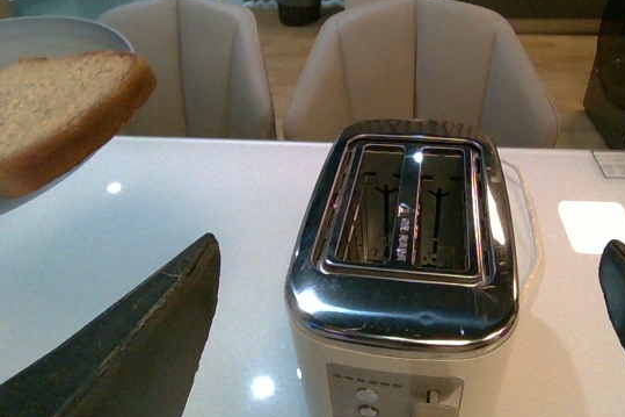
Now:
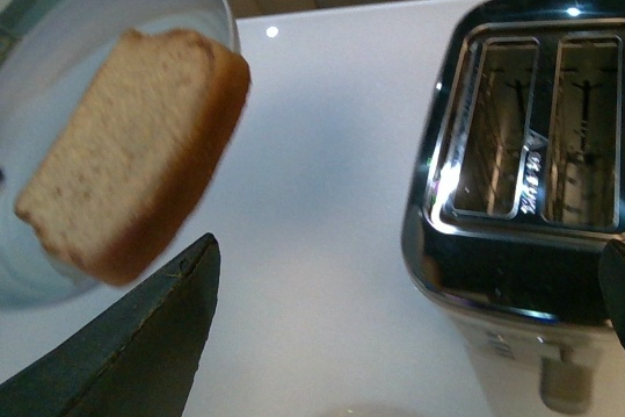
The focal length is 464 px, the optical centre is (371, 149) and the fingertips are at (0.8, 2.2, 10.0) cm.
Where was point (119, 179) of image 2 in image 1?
[31, 122]
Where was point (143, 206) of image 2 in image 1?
[63, 130]
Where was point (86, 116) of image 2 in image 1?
out of view
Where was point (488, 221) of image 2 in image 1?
[367, 266]
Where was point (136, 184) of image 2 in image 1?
[55, 120]
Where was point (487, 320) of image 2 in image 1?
[362, 352]
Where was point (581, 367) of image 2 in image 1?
[445, 408]
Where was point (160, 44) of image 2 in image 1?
[72, 60]
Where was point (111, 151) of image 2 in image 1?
[18, 114]
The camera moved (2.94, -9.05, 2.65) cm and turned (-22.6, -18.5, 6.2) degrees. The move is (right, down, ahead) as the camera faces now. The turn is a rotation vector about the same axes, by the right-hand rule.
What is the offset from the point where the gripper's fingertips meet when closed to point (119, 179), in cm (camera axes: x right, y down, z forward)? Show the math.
Match in image 1: (31, 122)
Lens distortion: small
With the camera's turn undone = (31, 122) rotated by (22.6, 18.5, -6.2) degrees = (196, -28)
Shift in y = -28 - 179 = -207 px
Pixels from centre = -28 - 149 = -177 px
Depth = (focal length · move down - pixels from centre · move ahead) / shift = (464 · (-9.05) - (-177) · 2.65) / (-207) = (-4199.2 - (-469.05)) / (-207) = -3730.15 / (-207) = 18.0 cm
Right of the camera = (x - centre x) · depth / focal length = (119 - 371) · 18.0 / 464 = -9.8 cm
Down from the camera = (y - centre y) · depth / focal length = (179 - 149) · 18.0 / 464 = 1.2 cm
From the fingertips = (right, down, depth) - fingertips = (-9.8, 1.2, 18.0) - (0.8, 2.2, 10.0) = (-10.6, -1.0, 8.0) cm
Between the fingers? no
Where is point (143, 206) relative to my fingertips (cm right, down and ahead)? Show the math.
Match in image 1: (63, 130)
Lens distortion: small
With the camera's turn undone = (63, 130) rotated by (22.6, 18.5, -6.2) degrees = (222, -25)
Shift in y = -25 - 206 = -231 px
Pixels from centre = -25 - 149 = -174 px
Depth = (focal length · move down - pixels from centre · move ahead) / shift = (464 · (-9.05) - (-174) · 2.65) / (-231) = (-4199.2 - (-461.1)) / (-231) = -3738.1 / (-231) = 16.2 cm
Right of the camera = (x - centre x) · depth / focal length = (143 - 371) · 16.2 / 464 = -8.0 cm
Down from the camera = (y - centre y) · depth / focal length = (206 - 149) · 16.2 / 464 = 2.0 cm
From the fingertips = (right, down, depth) - fingertips = (-8.0, 2.0, 16.2) - (0.8, 2.2, 10.0) = (-8.8, -0.2, 6.2) cm
Between the fingers? no
